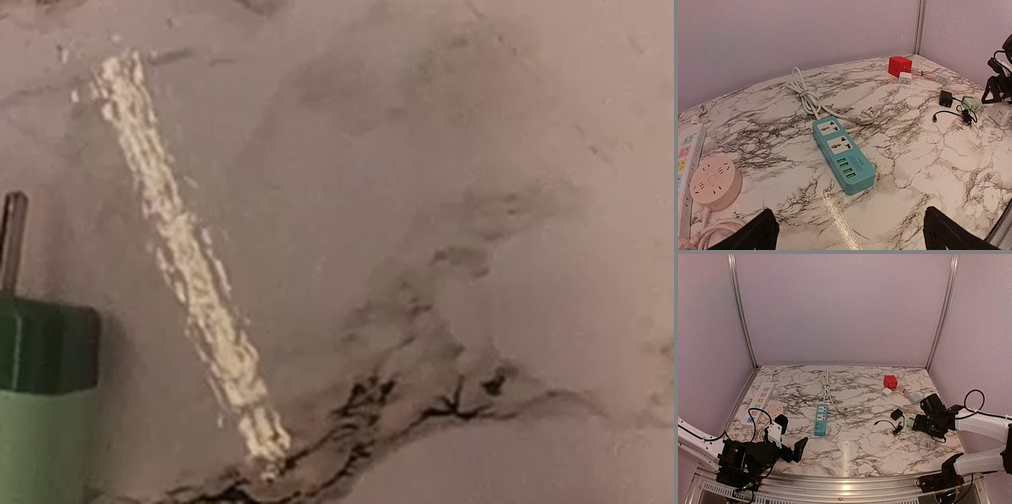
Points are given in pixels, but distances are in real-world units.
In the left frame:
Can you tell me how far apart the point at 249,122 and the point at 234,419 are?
0.050 metres

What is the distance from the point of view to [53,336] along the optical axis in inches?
4.37

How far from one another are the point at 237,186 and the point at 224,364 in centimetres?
3.0

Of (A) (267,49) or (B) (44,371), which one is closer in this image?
(B) (44,371)

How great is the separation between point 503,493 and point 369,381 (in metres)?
0.029

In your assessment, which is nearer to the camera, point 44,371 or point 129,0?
point 44,371

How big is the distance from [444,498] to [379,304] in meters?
0.034

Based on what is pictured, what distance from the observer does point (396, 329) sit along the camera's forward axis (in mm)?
133

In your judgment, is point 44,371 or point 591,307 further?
point 591,307

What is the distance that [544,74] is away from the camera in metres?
0.137

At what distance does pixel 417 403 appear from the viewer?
0.433 ft

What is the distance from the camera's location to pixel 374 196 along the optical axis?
136 mm

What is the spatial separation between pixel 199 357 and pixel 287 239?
0.080 ft

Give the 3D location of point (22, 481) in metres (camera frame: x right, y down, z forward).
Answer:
(-0.044, 0.032, 0.107)

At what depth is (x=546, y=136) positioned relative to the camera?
5.37 inches

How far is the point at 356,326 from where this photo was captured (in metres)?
0.133

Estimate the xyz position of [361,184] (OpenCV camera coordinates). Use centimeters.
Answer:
(0.4, -1.1, 13.6)

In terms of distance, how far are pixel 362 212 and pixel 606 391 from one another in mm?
51

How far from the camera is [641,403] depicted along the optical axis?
131 mm

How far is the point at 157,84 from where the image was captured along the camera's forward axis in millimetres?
139

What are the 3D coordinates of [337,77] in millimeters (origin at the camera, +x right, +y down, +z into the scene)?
(0, -30, 138)
